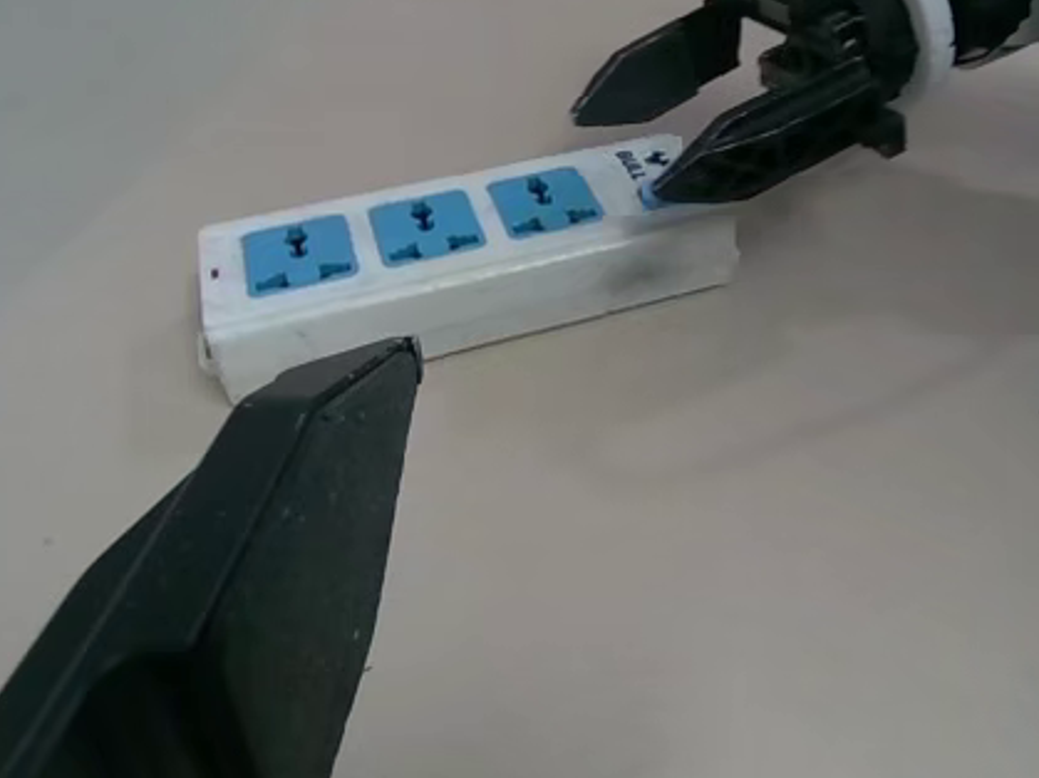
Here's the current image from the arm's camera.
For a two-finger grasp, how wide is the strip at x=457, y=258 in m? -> About 0.060 m.
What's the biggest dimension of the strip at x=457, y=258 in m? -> About 0.166 m.
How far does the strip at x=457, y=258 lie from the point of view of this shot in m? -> About 0.313 m.
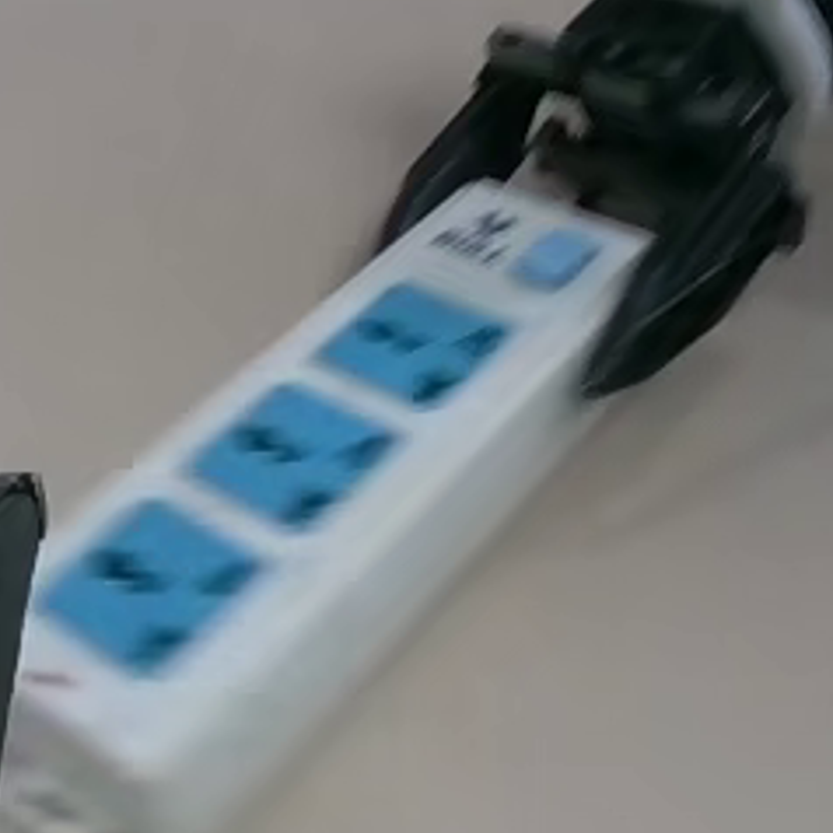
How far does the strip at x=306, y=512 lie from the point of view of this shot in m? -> About 0.274 m.
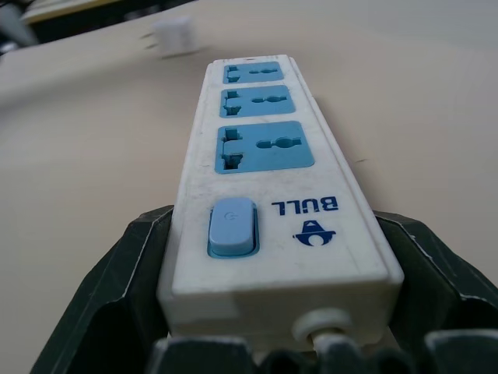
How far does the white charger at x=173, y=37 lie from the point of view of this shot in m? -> About 0.336 m.
